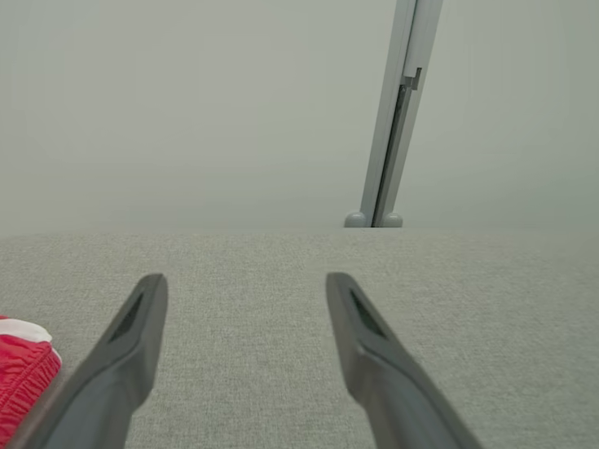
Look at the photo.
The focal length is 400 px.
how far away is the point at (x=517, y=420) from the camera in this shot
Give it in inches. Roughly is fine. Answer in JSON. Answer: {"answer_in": 9}
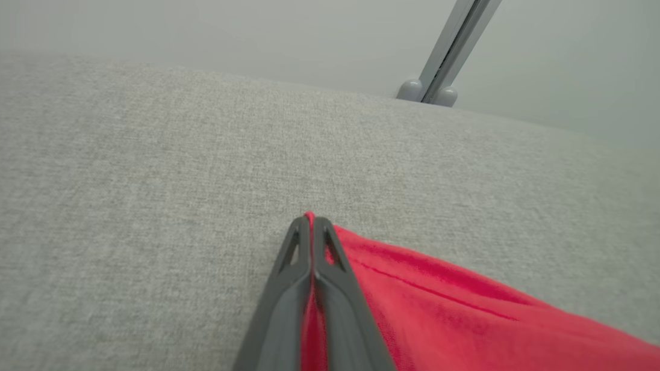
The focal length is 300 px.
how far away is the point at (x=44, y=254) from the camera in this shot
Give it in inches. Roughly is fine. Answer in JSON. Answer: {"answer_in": 4}
